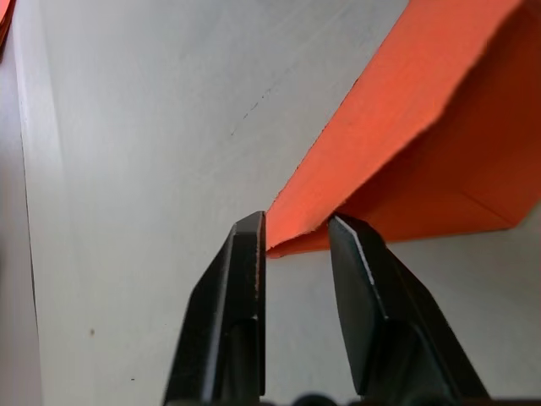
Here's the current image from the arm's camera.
When point 215,181 and point 448,226 are compared by camera distance, the farther is point 215,181.
From where the picture was taken, point 292,118 is about 140 millimetres away.
The camera sees point 235,102 at a depth of 163 millimetres.
The estimated depth of point 68,247 from the camera is 234 millimetres.
The vector from point 278,148 to point 235,102 has a length of 40 millimetres.
Comparing how far point 513,208 and point 278,148 are from the camera, the nearer is point 513,208.
The distance from point 215,181 to point 448,226 is 103 millimetres.
Taking depth into account, point 292,118 and point 68,247 are 191 millimetres apart.
